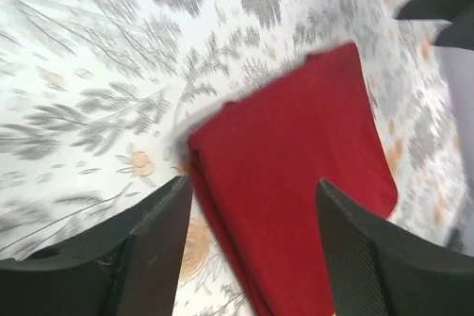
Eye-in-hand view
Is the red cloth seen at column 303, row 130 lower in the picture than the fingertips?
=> No.
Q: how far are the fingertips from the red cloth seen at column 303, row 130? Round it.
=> 19 centimetres in a straight line.
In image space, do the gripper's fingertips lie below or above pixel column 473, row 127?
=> In the image, the gripper's fingertips are below pixel column 473, row 127.
